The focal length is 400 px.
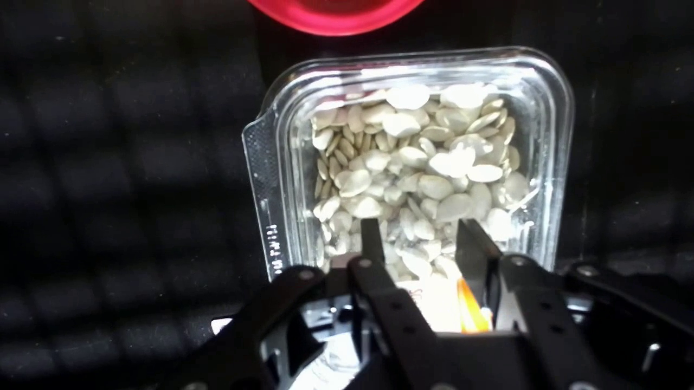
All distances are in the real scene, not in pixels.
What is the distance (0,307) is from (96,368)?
8.1 cm

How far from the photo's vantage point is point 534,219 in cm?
20.7

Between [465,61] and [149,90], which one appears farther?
[149,90]

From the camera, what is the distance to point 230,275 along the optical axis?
0.284 metres

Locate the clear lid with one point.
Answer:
[429, 66]

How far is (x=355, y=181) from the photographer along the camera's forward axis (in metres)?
0.215

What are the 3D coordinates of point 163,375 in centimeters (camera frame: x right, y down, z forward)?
(-14.8, 14.2, 31.7)

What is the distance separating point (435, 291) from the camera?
0.226m

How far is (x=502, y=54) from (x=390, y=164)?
0.073m

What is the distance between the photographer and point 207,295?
0.290m

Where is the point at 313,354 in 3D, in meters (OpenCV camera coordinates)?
(-0.011, 0.047, 0.118)

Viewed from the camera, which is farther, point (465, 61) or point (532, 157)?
point (532, 157)

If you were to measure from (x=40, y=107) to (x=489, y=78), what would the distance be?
0.256 meters

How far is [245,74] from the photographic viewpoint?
0.233 metres

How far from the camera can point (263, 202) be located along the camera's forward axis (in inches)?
7.81

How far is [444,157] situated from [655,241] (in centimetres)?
19.0

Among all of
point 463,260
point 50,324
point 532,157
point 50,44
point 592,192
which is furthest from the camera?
point 50,324

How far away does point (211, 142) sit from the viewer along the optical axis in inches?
9.77
